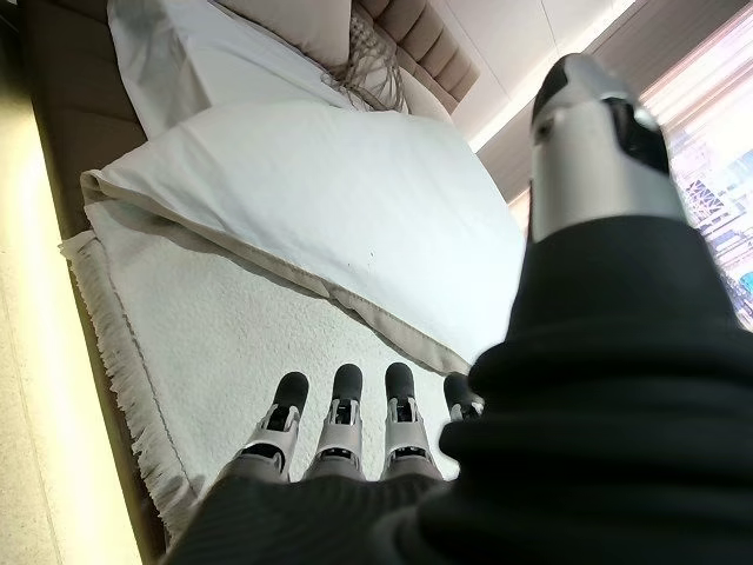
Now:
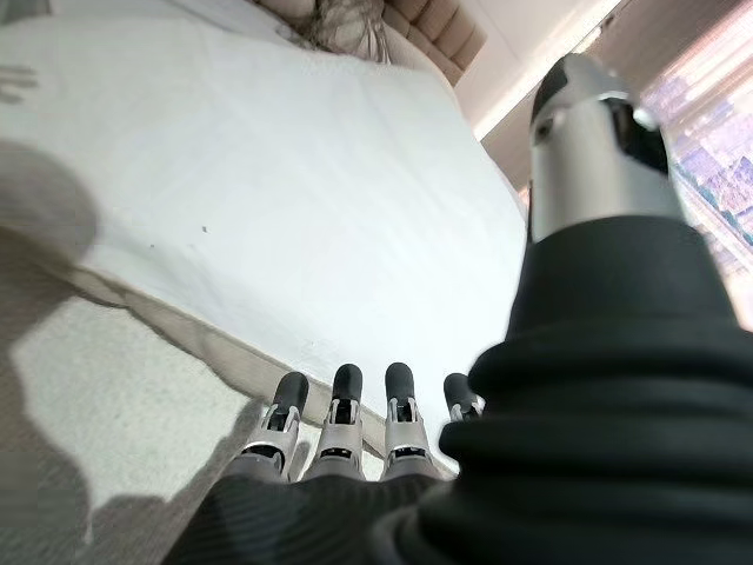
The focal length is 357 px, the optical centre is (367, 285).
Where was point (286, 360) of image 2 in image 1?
[421, 327]
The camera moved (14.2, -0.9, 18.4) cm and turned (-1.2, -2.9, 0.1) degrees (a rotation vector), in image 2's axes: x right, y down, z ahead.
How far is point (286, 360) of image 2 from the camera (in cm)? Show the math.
In image 1: (421, 327)
Lens distortion: small
With the camera's turn undone = (421, 327) rotated by (1.2, 2.9, -0.1) degrees = (440, 320)
Disparity in x = 440 - 286 = 154 px
Pixels from centre = 440 - 367 = 73 px
Depth = (focal length * move right - pixels from centre * move ahead) / disparity = (357 * 14.2 - 73 * 18.4) / 154 = (5069.4 - 1343.2) / 154 = 3726.2 / 154 = 24.2 cm
